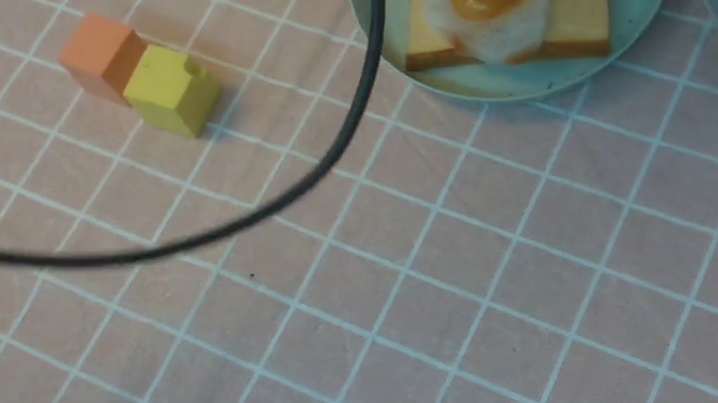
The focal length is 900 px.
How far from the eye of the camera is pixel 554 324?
455mm

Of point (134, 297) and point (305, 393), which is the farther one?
point (134, 297)

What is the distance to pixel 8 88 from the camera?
1.960 ft

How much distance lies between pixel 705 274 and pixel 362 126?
208 mm

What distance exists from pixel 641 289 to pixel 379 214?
0.482 feet

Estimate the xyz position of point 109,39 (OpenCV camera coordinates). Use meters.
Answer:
(-0.144, -0.094, 0.550)

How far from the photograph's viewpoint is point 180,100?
52.4 centimetres

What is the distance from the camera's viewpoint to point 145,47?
0.56 metres

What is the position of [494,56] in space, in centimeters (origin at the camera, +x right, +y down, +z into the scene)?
(7.5, -8.0, 50.3)

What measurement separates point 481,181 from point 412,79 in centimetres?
6.9

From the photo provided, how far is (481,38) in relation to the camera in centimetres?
50.7

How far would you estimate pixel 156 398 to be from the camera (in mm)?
486

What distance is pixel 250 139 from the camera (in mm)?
543

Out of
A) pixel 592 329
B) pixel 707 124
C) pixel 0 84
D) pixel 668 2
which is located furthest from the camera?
pixel 0 84

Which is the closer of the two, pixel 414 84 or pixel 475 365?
pixel 475 365

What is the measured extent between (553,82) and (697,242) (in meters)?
0.12

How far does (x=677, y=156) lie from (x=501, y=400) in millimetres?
163

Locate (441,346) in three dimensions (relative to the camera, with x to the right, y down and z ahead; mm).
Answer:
(43, 75, 463)

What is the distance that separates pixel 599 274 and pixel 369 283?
0.12 metres

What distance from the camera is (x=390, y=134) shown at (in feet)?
1.72

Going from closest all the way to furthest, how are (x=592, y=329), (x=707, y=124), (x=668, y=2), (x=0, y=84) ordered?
(x=592, y=329) → (x=707, y=124) → (x=668, y=2) → (x=0, y=84)

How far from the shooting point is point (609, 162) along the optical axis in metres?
0.49

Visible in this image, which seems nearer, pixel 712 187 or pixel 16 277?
pixel 712 187
